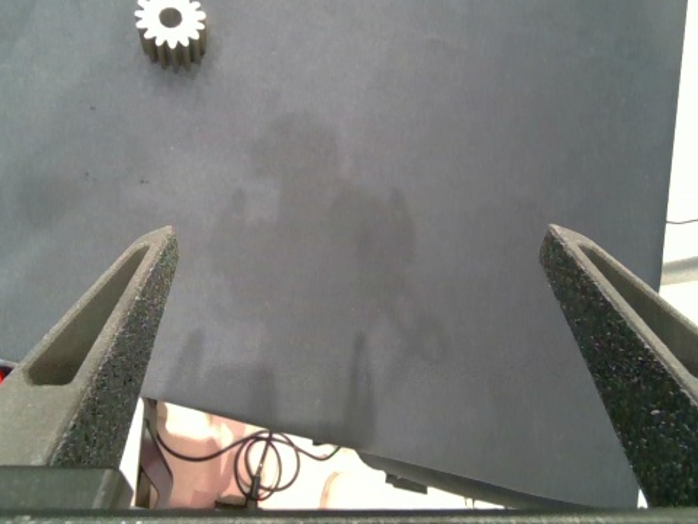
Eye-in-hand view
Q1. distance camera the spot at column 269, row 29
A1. 13.0 inches.

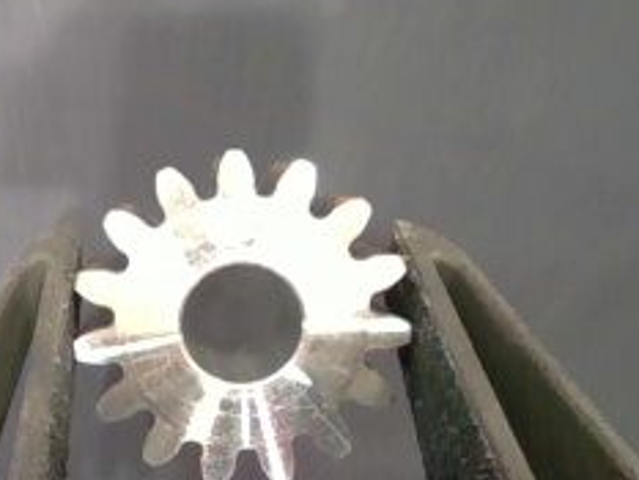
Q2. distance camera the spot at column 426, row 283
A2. 4.2 inches.

